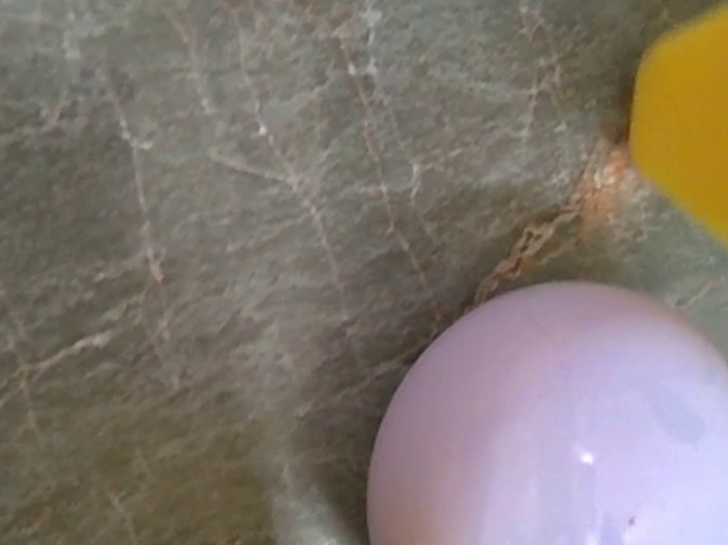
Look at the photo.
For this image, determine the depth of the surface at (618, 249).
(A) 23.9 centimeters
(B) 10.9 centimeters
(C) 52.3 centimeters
(B) 10.9 centimeters
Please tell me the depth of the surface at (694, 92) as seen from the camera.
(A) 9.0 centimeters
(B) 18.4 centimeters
(A) 9.0 centimeters
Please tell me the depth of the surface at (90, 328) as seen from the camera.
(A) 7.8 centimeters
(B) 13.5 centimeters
(A) 7.8 centimeters
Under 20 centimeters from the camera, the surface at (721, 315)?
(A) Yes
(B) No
(A) Yes
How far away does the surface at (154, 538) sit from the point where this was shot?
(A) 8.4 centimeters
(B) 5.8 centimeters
(A) 8.4 centimeters
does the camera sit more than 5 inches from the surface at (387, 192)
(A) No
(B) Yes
(A) No
